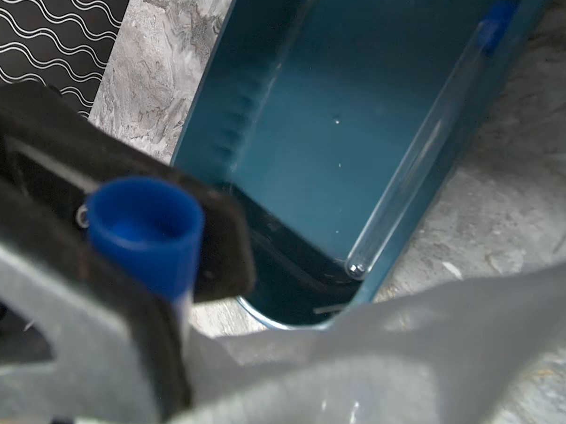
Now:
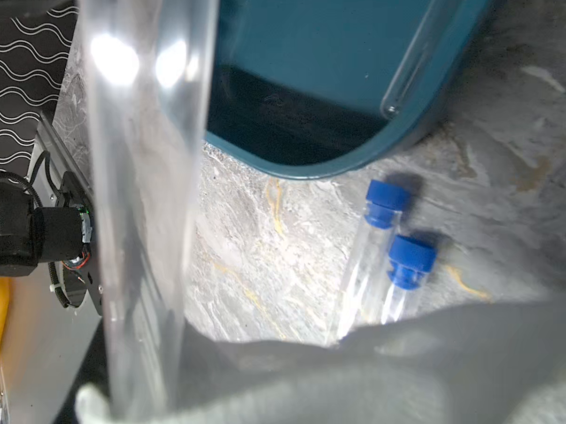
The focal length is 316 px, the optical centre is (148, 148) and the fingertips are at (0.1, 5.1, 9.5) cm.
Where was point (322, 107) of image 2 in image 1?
[300, 243]
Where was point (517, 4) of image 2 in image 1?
[441, 212]
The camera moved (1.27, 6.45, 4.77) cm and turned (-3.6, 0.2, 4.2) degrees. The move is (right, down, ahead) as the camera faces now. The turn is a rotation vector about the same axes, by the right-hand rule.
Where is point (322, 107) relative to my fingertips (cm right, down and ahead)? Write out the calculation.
Match in image 1: (300, 243)
Lens distortion: small, but non-square pixels can throw off triangulation
Depth ≈ 18.3 cm
Right of the camera = (x - centre x) × depth / focal length = (322 - 148) × 18.3 / 316 = 10.1 cm
Down from the camera = (y - centre y) × depth / focal length = (107 - 148) × 18.3 / 316 = -2.4 cm
Offset = (right, down, depth) - fingertips = (10.1, -2.4, 18.3) - (0.1, 5.1, 9.5) = (10.0, -7.5, 8.8) cm
Between the fingers? no
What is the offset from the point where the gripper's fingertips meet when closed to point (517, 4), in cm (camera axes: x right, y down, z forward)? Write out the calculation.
Match in image 1: (441, 212)
Lens distortion: small, but non-square pixels can throw off triangulation
Depth ≈ 12.7 cm
Right of the camera ≈ 14.9 cm
Down from the camera ≈ -5.4 cm
Offset = (right, down, depth) - fingertips = (14.9, -5.4, 12.7) - (0.1, 5.1, 9.5) = (14.8, -10.5, 3.2) cm
Between the fingers? no
